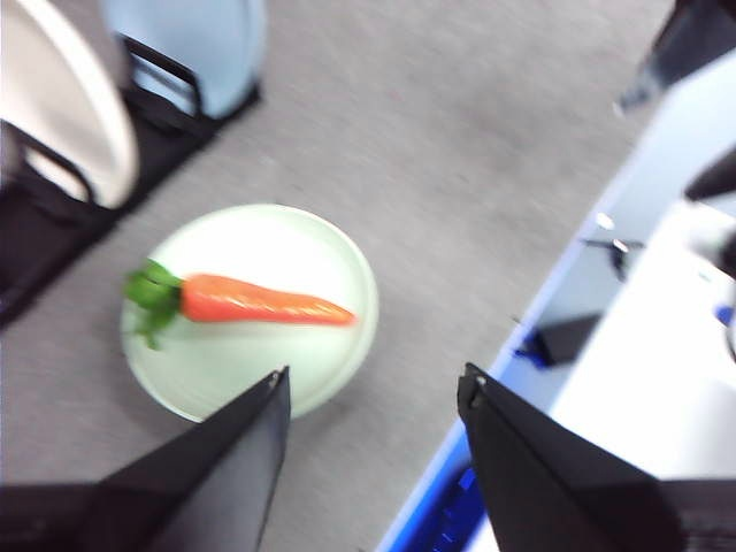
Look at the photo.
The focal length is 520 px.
The camera is separated from point x=522, y=276 by 19 inches.
Measured from the camera, the plate seen at x=253, y=357 is 17 inches away.
The depth at point x=544, y=212 is 20 inches.
Looking through the camera, point x=719, y=56 is about 10 inches away.
The range from the camera to point x=436, y=140 is 22 inches.
